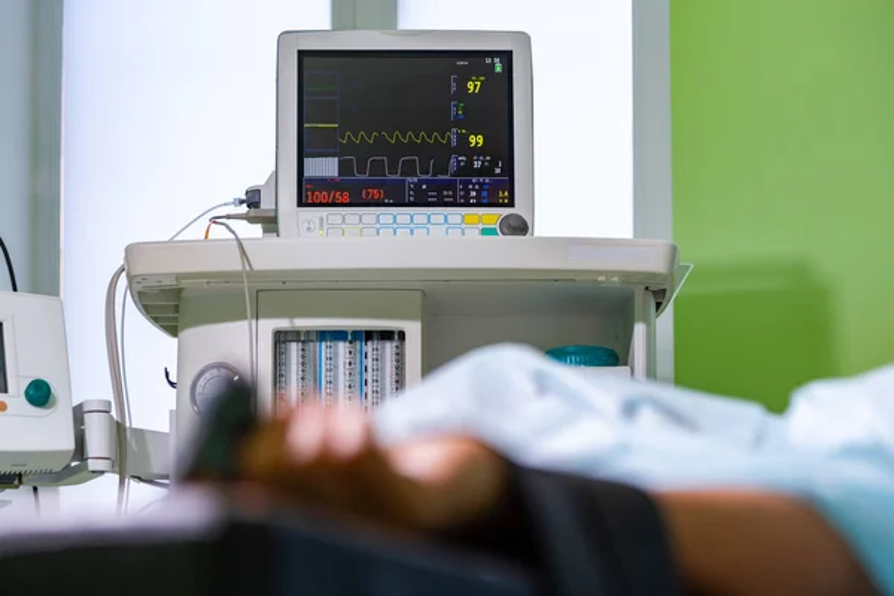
Operator: How far does point (x=736, y=17) lie from the point of view of this shot? No need to be exact.
Robot: Point (x=736, y=17) sits about 2.9 m away.
Operator: Report the depth value at the white monitor housing at (x=404, y=133). No need to be exact.
Robot: About 2.2 m.
Operator: Between point (x=815, y=340) and the white monitor housing at (x=404, y=133), what's the distance? No need to be exact.
Robot: Approximately 0.8 m.
Operator: Point (x=340, y=452) further away than the monitor display bezel at (x=398, y=43)? Return a boolean.
Robot: False
Operator: The row of colored buttons at (x=411, y=218) is how far from the camera? No need to be exact.
Robot: Around 2.2 m.
